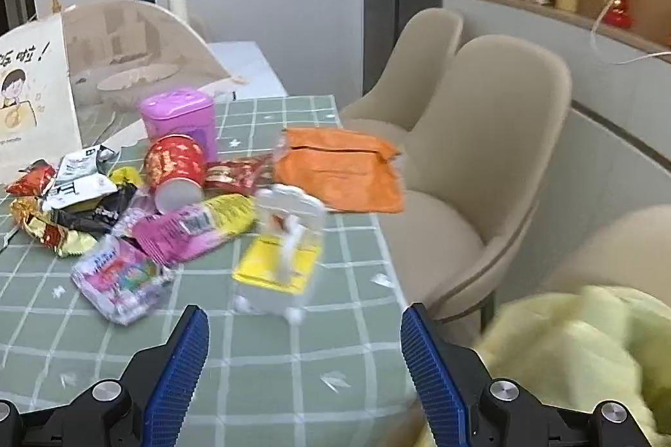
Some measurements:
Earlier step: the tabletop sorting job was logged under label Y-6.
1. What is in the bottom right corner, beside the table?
A pale yellow bag
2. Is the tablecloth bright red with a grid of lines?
No, it's green with white lines.
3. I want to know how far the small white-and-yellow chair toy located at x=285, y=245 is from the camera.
It's about 0.280 m away.
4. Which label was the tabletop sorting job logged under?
The sorting job was logged under label Y-6.
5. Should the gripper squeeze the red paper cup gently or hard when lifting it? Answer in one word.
Gently
